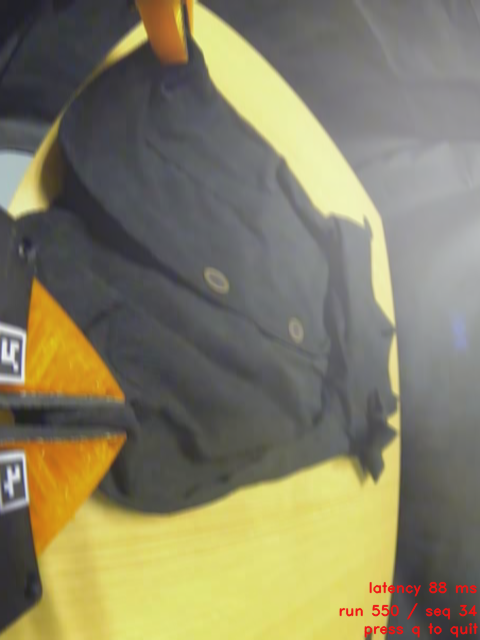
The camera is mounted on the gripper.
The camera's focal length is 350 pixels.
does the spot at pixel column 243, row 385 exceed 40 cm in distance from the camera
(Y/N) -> N.
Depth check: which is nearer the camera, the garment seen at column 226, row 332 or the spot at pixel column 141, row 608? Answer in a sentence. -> In the comparison between the garment seen at column 226, row 332 and the spot at pixel column 141, row 608, the closer to the camera is the spot at pixel column 141, row 608.
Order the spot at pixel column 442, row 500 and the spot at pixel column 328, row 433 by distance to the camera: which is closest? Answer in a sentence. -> Checking the spot at pixel column 442, row 500 against the spot at pixel column 328, row 433, the one with less depth is the spot at pixel column 328, row 433.
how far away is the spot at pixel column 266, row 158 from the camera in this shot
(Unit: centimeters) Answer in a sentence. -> The depth at the spot at pixel column 266, row 158 is 35.9 cm.
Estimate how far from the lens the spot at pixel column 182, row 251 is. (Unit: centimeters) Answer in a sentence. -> In this image, the depth of the spot at pixel column 182, row 251 is roughly 23.9 cm.
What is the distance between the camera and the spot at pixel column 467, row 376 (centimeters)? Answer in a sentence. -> Seen from the camera, the spot at pixel column 467, row 376 lies at a depth of 66.0 cm.
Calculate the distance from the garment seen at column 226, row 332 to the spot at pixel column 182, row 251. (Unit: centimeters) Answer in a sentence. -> A string stretched from the garment seen at column 226, row 332 to the spot at pixel column 182, row 251 would measure 6.8 cm.
